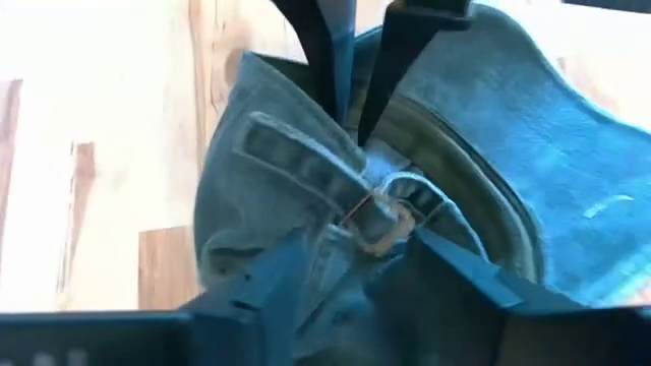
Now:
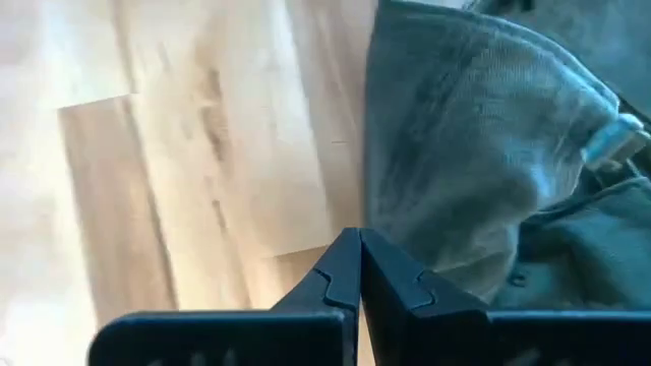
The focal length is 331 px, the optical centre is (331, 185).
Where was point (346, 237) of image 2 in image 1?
on the gripper
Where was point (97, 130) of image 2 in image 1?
[168, 253]
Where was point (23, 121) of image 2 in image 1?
[108, 238]
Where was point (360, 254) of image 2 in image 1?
on the gripper
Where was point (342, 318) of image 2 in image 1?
on the gripper
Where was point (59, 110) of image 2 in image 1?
[139, 230]
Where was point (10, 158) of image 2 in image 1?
[91, 271]
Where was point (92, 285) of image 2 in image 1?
out of view
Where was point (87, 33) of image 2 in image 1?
[174, 163]
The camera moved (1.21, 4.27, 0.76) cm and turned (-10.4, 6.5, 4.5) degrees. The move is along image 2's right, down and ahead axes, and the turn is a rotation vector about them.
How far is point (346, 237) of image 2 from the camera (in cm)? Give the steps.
Same point in image 1: it moves with the camera, so can't triangulate
Depth ~ 9.5 cm
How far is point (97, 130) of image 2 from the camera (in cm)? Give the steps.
Same point in image 1: (168, 253)
Lens distortion: small
Corrected for the turn = (168, 253) rotated by (10.4, -6.5, -4.5) degrees = (127, 209)
Disparity in y = 209 - 130 = 79 px
Pixels from centre = 209 - 185 = 24 px
Depth = (focal length * move down - pixels from centre * move ahead) / disparity = (331 * 4.27 - 24 * 0.76) / 79 = (1413.37 - 18.24) / 79 = 1395.13 / 79 = 17.7 cm
